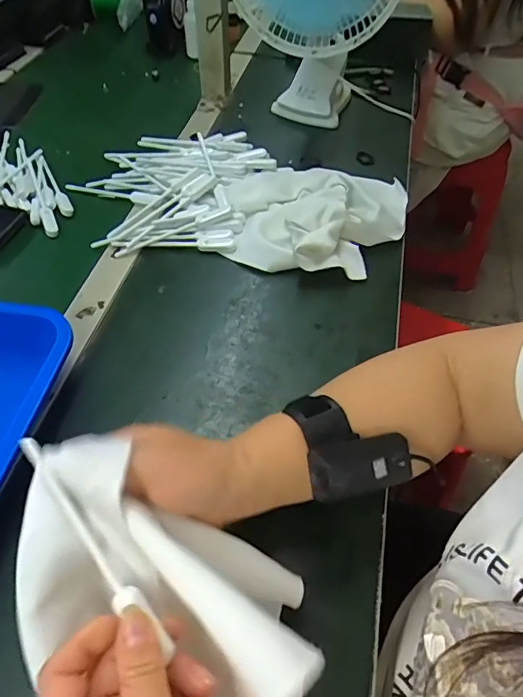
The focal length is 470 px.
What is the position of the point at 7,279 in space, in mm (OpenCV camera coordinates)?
(-300, -81, 550)

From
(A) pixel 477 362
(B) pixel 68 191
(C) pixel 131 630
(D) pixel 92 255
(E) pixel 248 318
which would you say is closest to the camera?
(C) pixel 131 630

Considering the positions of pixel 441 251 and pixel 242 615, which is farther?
pixel 441 251

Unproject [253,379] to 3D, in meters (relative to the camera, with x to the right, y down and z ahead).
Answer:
(-0.008, 0.029, 0.434)

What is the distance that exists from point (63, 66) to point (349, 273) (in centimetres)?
73.7

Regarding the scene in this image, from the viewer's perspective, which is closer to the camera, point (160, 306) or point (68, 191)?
point (160, 306)

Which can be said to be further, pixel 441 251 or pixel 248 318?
pixel 441 251

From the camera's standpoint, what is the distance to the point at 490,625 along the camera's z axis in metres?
0.245

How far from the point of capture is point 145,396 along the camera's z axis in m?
0.422

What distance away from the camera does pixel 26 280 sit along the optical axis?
0.553 metres

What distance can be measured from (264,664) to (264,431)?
132 mm

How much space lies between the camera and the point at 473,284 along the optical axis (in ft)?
5.019

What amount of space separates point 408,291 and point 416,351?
1179mm

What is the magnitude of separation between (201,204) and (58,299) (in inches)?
8.15

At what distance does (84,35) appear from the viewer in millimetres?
958

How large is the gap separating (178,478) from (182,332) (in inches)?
8.53

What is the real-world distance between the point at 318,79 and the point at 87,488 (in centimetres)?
66.4

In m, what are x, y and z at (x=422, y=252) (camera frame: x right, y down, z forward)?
(0.513, -0.304, 1.478)

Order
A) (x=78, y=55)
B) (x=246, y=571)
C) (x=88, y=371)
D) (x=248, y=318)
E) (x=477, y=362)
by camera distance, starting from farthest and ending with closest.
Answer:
(x=78, y=55) > (x=248, y=318) > (x=88, y=371) > (x=477, y=362) > (x=246, y=571)

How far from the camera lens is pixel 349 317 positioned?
485 mm

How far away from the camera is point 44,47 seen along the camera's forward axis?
910 millimetres

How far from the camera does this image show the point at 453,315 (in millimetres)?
1490

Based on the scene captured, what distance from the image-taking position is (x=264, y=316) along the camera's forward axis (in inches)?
18.99
